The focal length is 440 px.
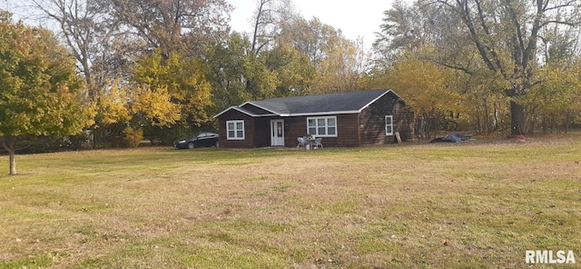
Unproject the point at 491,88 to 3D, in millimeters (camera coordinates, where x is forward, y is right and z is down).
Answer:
(27594, 12733, -2903)

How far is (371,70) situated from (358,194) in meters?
32.0

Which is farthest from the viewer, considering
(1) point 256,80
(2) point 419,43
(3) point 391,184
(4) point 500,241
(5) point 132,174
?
(2) point 419,43

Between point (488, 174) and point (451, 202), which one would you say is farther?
point (488, 174)

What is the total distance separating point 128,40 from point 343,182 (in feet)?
101

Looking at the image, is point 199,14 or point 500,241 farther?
point 199,14

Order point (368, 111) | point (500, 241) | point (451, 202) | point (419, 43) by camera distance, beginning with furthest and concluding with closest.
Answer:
1. point (419, 43)
2. point (368, 111)
3. point (451, 202)
4. point (500, 241)

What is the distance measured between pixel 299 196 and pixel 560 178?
6.01 metres

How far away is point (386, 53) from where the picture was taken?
4756 cm

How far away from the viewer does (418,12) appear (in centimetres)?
4675

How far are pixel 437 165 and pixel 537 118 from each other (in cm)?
2450

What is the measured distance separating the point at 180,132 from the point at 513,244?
32904mm

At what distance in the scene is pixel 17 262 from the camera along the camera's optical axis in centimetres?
525

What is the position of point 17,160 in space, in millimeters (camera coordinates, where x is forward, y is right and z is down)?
(23859, -14937, 1417)

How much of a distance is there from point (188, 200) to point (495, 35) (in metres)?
25.2

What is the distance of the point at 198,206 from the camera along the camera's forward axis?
848cm

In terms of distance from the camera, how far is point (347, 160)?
674 inches

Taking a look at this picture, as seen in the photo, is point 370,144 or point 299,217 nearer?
point 299,217

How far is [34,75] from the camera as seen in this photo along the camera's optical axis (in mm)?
14945

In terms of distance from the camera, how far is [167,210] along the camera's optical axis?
823cm

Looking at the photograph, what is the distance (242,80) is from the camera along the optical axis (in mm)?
39125

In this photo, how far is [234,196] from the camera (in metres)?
9.44

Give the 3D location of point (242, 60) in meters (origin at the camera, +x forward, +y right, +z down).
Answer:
(36.91, -4.04, -6.27)
